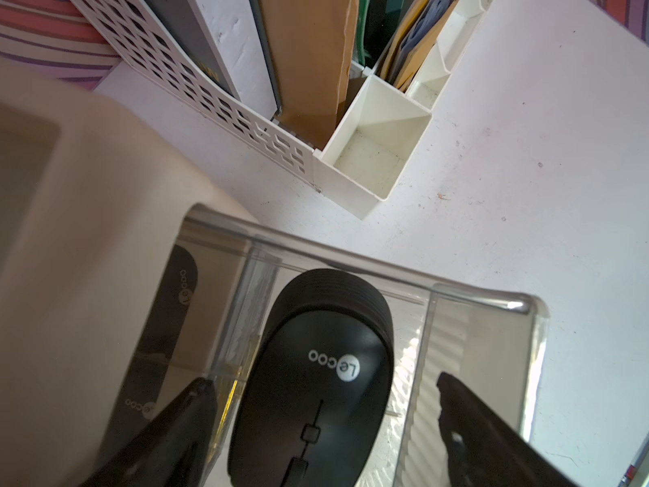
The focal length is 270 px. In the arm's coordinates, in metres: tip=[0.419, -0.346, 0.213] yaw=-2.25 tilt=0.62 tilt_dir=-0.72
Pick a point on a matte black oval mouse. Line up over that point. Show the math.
Matte black oval mouse: at (312, 425)
Where the gripper would land: (317, 319)
Offset right in the picture ≈ -0.004 m
Offset up in the picture ≈ -0.011 m
Picture right, in the arm's axes = (cos(yaw), sin(yaw)) = (cos(-2.25), sin(-2.25)) = (-0.628, -0.778)
Picture up, in the arm's axes = (-sin(yaw), cos(yaw)) = (0.778, -0.628)
Move = offset right × picture right + offset up × picture up = -0.004 × (-0.628, -0.778) + (-0.011) × (0.778, -0.628) = (-0.006, 0.010) m
New position = tip + move = (0.419, -0.346) + (-0.006, 0.010) = (0.413, -0.336) m
Length of the move = √((-0.006)² + 0.010²) = 0.012 m
Already lined up (within 0.02 m)? 0.012 < 0.02, so yes
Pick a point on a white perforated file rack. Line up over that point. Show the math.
White perforated file rack: at (227, 106)
Where the gripper would land: (317, 319)
Offset right in the picture ≈ -0.083 m
Offset up in the picture ≈ 0.187 m
Picture right, in the arm's axes = (cos(yaw), sin(yaw)) = (cos(-2.25), sin(-2.25)) = (-0.628, -0.778)
Picture up, in the arm's axes = (-sin(yaw), cos(yaw)) = (0.778, -0.628)
Move = offset right × picture right + offset up × picture up = -0.083 × (-0.628, -0.778) + 0.187 × (0.778, -0.628) = (0.198, -0.053) m
New position = tip + move = (0.419, -0.346) + (0.198, -0.053) = (0.617, -0.399) m
Length of the move = √(0.198² + (-0.053)²) = 0.205 m
Already lined up (within 0.02 m)? 0.205 ≥ 0.02, so no
